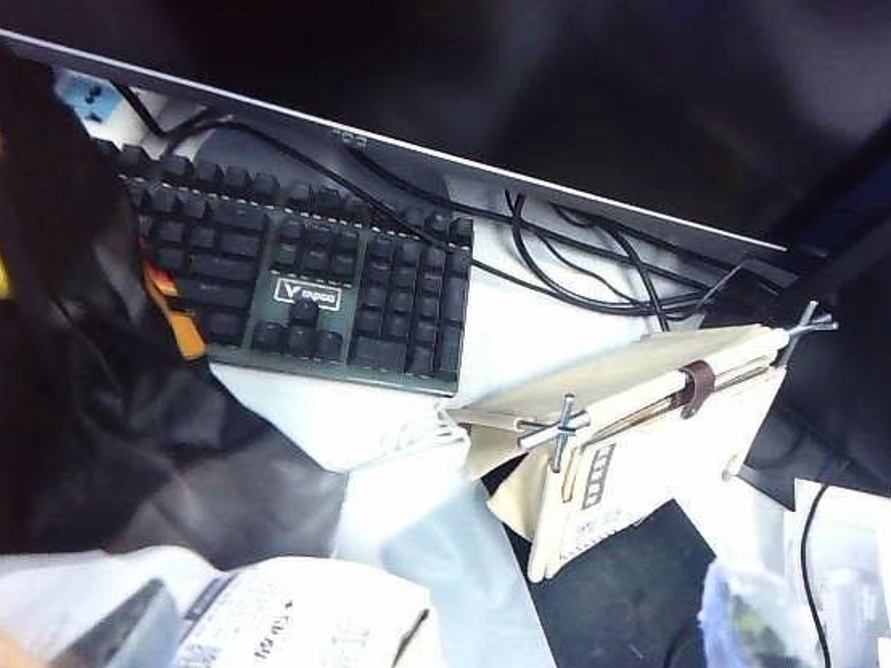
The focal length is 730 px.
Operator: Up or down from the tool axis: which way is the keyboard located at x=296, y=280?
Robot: down
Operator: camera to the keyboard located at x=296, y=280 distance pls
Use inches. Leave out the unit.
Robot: 19.8
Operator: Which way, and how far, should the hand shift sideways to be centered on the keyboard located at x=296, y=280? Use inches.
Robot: left: 5.7
